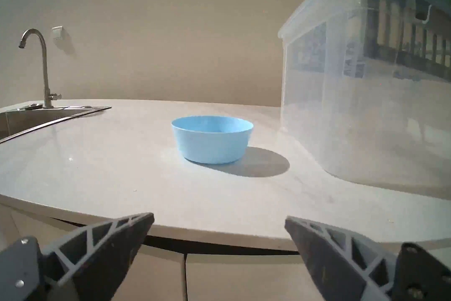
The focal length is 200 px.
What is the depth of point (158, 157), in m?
0.290
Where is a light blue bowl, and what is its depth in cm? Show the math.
Position in the image: (207, 139)
Edges: (175, 138), (248, 140)
Apparent size = sqrt((248 - 175)^2 + (140 - 138)^2) = 73 px
Actual size: about 9.7 cm
Depth = focal length * actual size / apparent size = 200 * 9.7 / 73 = 26.6 cm
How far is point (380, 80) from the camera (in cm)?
19.0
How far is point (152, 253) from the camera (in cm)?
15.3
